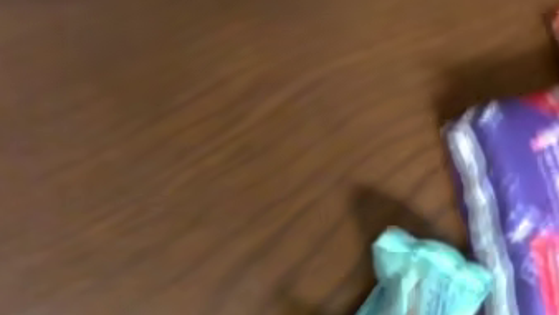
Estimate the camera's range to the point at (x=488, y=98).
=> 33.0 centimetres
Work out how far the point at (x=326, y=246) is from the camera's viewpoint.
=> 28.6 centimetres
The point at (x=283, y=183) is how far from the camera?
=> 28.5 centimetres
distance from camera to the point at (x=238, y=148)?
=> 28.1 centimetres
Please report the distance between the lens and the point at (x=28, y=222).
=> 25.1 centimetres
